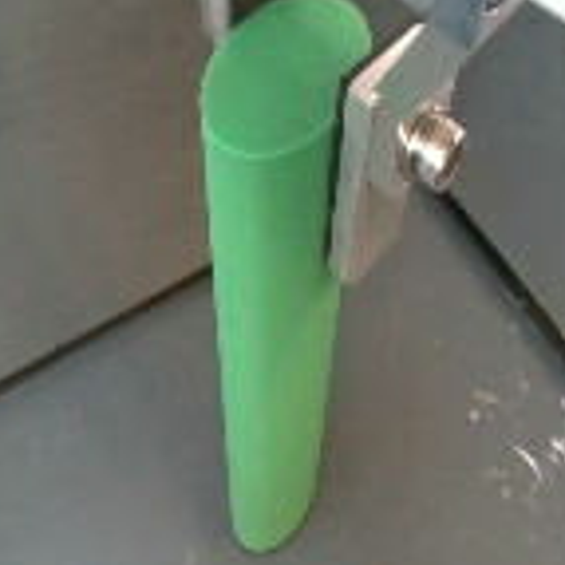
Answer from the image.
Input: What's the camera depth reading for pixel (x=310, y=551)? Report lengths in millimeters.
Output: 235
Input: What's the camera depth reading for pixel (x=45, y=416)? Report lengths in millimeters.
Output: 258
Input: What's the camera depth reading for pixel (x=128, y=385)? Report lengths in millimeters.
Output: 267
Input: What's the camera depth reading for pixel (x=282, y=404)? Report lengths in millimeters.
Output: 177
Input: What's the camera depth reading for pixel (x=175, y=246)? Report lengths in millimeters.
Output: 286
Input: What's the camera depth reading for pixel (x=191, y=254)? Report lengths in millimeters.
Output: 290
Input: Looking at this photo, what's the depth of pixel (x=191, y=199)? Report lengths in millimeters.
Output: 286
